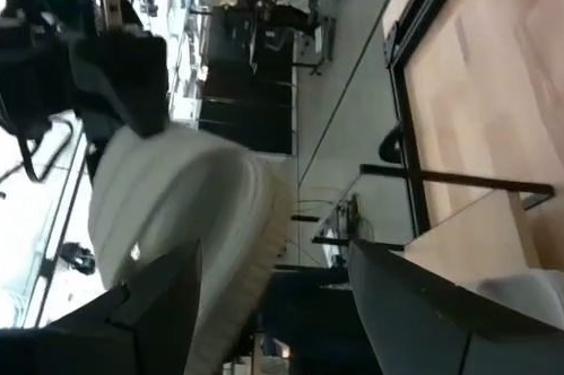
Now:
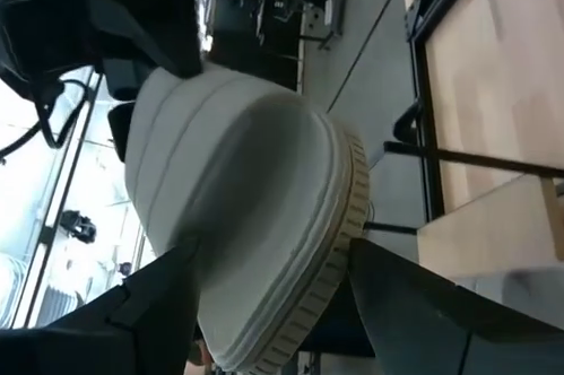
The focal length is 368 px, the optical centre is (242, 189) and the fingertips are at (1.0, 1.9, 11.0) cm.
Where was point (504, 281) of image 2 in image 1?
[480, 290]
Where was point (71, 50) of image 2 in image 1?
[55, 99]
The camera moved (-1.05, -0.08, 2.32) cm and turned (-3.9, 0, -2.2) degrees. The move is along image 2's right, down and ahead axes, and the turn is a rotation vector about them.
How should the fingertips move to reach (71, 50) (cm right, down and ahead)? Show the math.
Same point in image 1: (55, 99)
Lens distortion: too large to triangulate
Depth ≈ 22.5 cm
Right of the camera ≈ -10.6 cm
Down from the camera ≈ -8.6 cm
From the fingertips = (right, down, depth) - fingertips = (-10.6, -8.6, 22.5) - (1.0, 1.9, 11.0) = (-11.6, -10.5, 11.5) cm
Would the fingertips close on that exact spot? no
